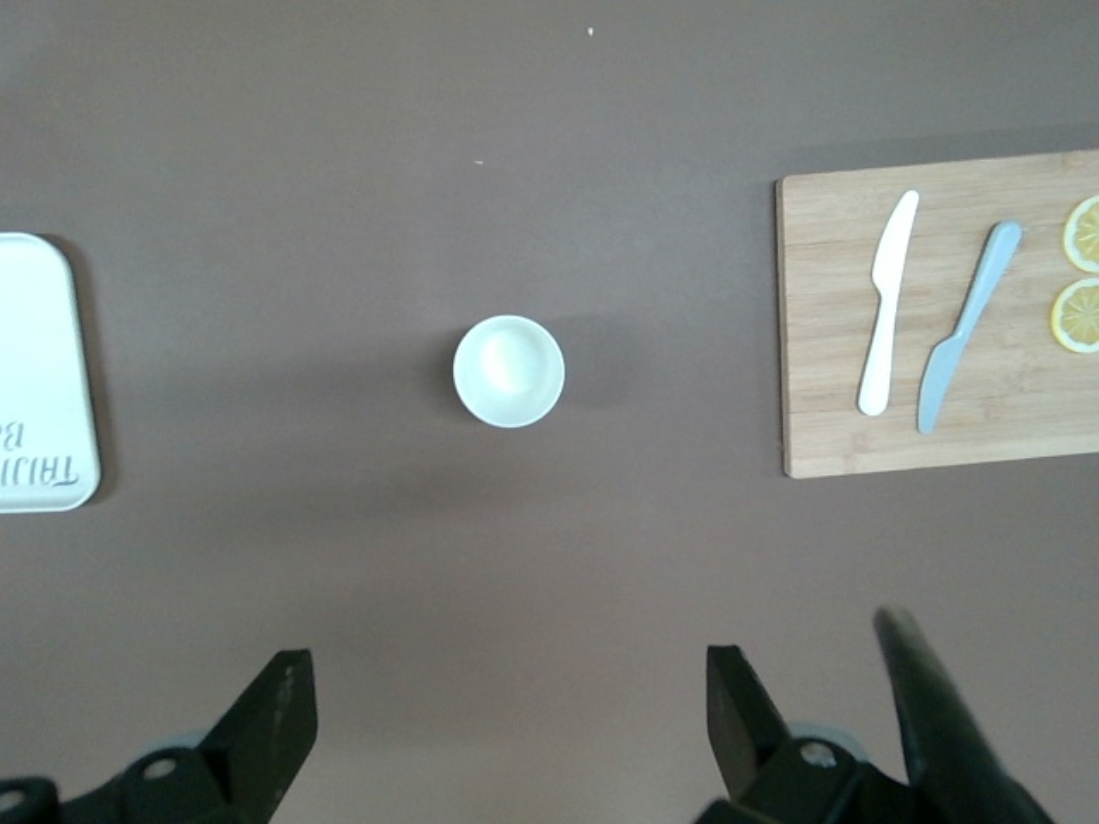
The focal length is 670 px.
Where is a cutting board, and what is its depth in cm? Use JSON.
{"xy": [1024, 393], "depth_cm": 52.7}
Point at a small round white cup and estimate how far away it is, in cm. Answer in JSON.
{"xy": [509, 361], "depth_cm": 47.0}
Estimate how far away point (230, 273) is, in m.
0.517
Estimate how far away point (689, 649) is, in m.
0.574
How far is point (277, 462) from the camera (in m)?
0.542
